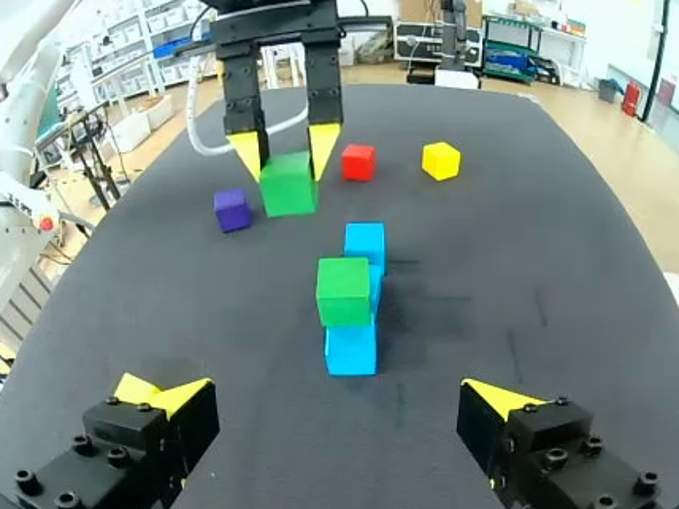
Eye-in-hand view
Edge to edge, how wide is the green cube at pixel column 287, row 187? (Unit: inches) The width of the green cube at pixel column 287, row 187 is 1.3 inches.
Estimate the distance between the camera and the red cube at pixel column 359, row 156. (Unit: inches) The estimated depth of the red cube at pixel column 359, row 156 from the camera is 13.5 inches.
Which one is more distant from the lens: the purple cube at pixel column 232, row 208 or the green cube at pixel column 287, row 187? Measured from the camera, the farther of the purple cube at pixel column 232, row 208 and the green cube at pixel column 287, row 187 is the purple cube.
